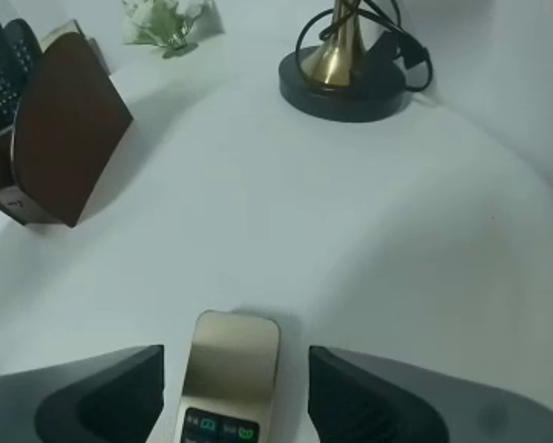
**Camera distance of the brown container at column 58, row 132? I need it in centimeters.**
14.0 centimeters

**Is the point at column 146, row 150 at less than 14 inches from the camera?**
yes

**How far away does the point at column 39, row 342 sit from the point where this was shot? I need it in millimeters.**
111 millimeters

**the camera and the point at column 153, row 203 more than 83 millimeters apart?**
yes

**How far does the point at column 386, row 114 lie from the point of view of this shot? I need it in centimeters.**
20.8 centimeters

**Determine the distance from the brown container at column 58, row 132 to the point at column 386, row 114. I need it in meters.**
0.297 meters

